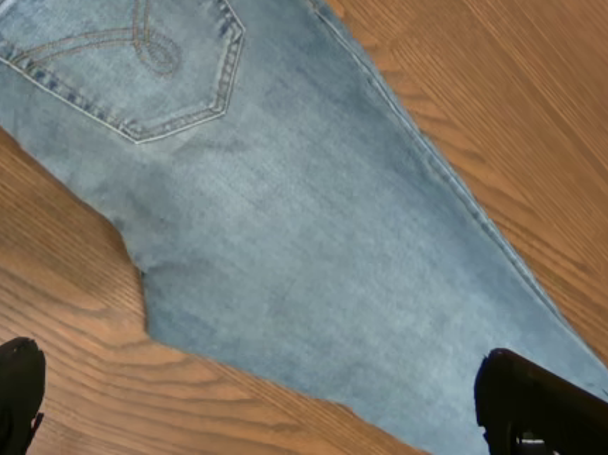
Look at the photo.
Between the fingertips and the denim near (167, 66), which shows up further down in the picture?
the fingertips
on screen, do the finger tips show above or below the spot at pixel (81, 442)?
above
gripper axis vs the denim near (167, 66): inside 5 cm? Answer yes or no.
no
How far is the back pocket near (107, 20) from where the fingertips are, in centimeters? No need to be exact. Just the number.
28
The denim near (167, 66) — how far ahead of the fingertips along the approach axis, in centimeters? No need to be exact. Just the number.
25
